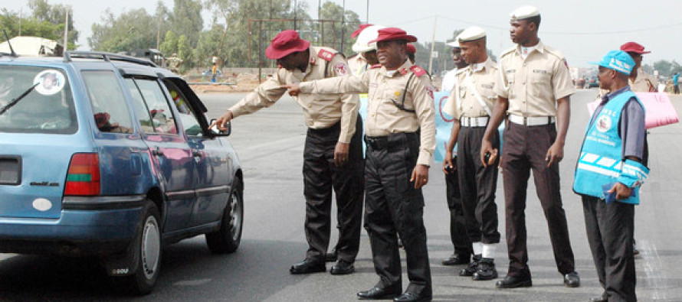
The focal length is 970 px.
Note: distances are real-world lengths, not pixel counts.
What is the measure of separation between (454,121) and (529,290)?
1.52 m

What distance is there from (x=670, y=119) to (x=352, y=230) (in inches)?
99.9

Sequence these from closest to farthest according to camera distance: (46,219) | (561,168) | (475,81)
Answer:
1. (46,219)
2. (475,81)
3. (561,168)

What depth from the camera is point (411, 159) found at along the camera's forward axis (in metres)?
6.38

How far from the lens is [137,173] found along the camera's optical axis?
622cm

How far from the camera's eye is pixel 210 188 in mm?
7691

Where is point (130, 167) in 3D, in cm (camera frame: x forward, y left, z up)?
(616, 134, -11)

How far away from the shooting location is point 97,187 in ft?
19.2

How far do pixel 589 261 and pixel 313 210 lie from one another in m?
2.38

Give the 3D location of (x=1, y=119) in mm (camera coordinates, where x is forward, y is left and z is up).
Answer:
(6043, 2122, 196)

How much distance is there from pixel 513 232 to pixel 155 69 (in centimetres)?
300

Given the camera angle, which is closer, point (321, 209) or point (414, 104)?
point (414, 104)

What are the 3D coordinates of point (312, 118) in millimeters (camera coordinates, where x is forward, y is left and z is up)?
(7625, 226, 260)

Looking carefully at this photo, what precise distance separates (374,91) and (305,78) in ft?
3.88

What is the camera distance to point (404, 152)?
6.36m

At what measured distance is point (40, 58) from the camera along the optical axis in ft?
21.4

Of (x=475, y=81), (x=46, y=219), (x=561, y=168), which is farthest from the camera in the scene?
(x=561, y=168)

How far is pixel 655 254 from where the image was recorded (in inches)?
334

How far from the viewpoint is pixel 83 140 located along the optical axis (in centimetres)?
589

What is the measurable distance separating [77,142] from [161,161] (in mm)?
882

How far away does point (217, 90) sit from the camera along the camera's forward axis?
2643 inches

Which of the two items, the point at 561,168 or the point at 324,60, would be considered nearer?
the point at 324,60

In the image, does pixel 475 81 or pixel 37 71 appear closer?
pixel 37 71
